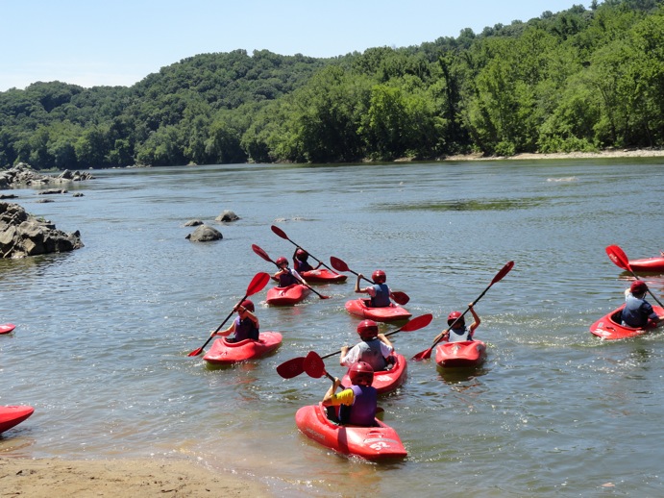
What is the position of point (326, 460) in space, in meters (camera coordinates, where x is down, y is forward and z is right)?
(2.31, 7.71, -0.06)

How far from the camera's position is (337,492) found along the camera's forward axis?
22.6 ft

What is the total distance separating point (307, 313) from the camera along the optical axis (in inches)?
601

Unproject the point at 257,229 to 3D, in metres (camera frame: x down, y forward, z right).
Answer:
(-0.86, 30.64, -3.26)

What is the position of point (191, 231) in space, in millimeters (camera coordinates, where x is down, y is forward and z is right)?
(-778, 30828, -6138)

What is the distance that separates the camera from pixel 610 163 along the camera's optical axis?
56.0 meters

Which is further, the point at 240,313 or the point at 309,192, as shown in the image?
the point at 309,192

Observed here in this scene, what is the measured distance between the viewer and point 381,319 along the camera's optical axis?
45.2 feet

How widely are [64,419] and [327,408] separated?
3648 mm

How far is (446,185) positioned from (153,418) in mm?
41567

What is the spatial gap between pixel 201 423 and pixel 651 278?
1198 cm

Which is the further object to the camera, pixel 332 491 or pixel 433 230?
pixel 433 230

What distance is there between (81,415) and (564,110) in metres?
70.0

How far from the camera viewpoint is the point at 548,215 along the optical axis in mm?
28750

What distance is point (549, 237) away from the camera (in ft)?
76.6

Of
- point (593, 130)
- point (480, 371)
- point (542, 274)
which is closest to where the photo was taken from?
point (480, 371)

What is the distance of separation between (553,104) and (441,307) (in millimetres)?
67690

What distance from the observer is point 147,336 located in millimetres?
13680

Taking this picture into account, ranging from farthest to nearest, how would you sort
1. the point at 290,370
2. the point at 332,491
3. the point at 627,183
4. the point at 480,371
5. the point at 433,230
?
the point at 627,183
the point at 433,230
the point at 480,371
the point at 290,370
the point at 332,491

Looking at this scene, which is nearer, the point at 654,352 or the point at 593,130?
the point at 654,352

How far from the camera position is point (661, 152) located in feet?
198

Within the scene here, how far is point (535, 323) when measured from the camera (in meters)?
13.2

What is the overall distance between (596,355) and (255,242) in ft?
55.9
